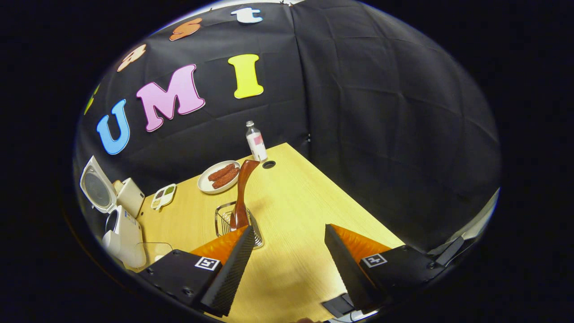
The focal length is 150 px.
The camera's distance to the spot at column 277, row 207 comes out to 38 cm.
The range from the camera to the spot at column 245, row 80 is 63 cm.
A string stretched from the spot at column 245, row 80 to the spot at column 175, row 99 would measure 40 cm.
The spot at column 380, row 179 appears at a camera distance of 67 cm.
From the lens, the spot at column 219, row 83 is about 57 cm away.
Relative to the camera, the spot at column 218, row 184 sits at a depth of 50 cm.
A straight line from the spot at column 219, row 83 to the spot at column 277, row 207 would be 71 cm long.
